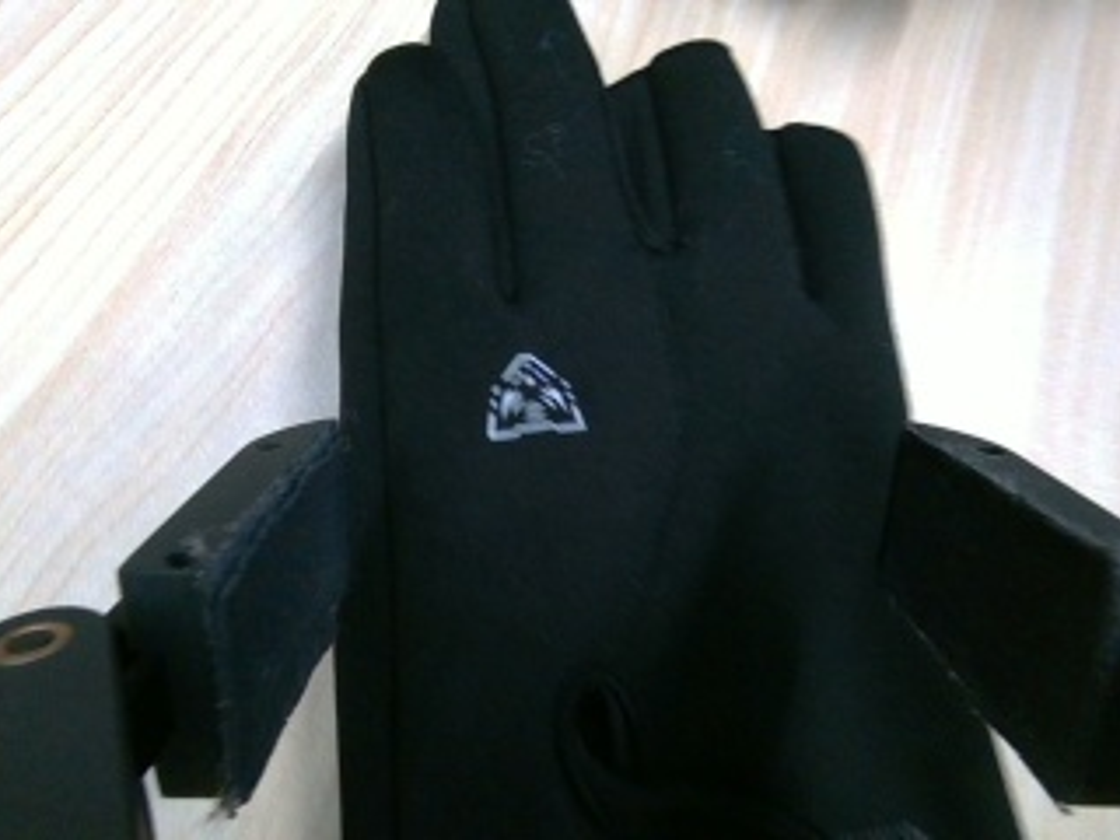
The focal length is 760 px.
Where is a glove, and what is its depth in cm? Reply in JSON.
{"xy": [638, 670], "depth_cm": 11.5}
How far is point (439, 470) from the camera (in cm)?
12.1
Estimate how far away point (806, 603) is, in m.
0.120
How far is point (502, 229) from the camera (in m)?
0.153
